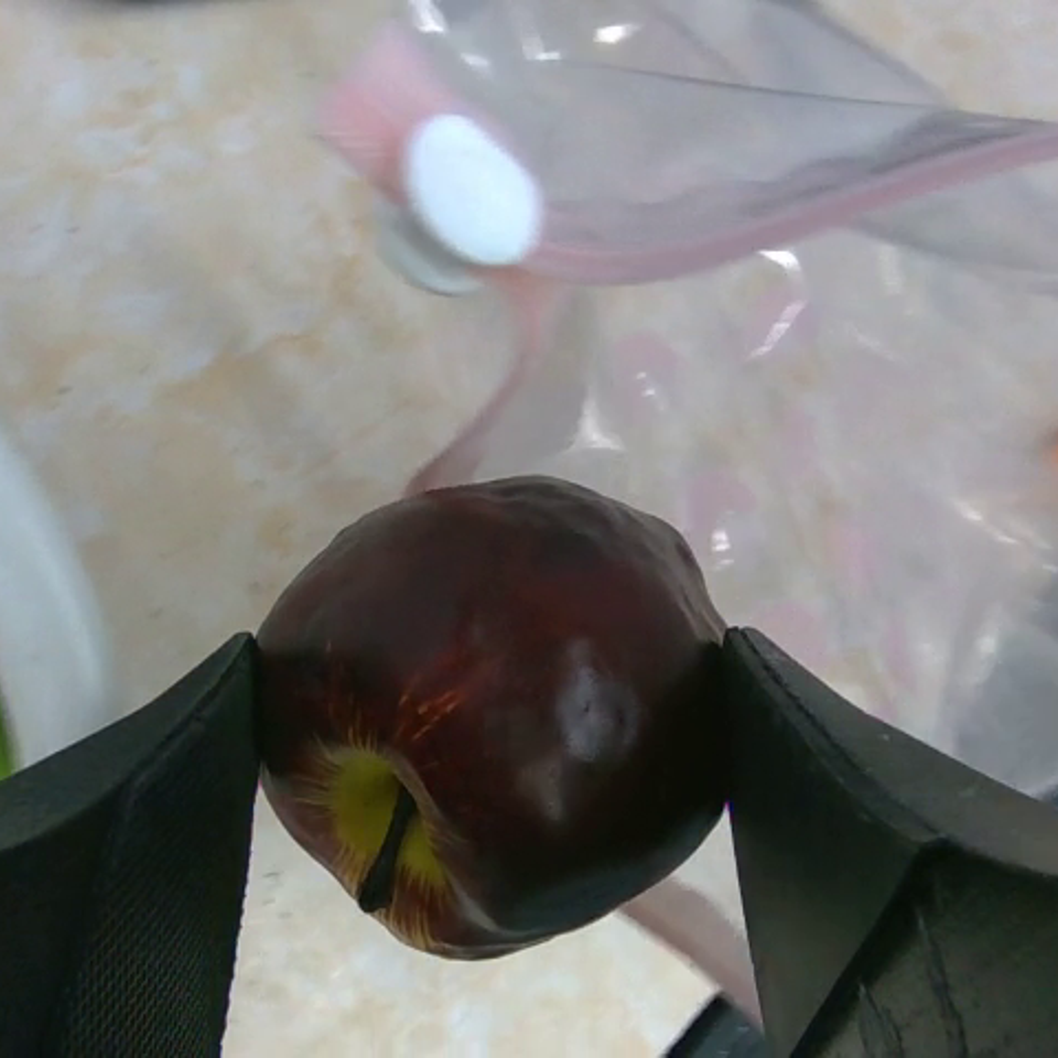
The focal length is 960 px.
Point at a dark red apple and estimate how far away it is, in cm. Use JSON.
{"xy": [497, 743], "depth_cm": 11.6}
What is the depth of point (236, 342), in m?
0.29
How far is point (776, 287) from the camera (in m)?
0.37
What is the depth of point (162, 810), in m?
0.09
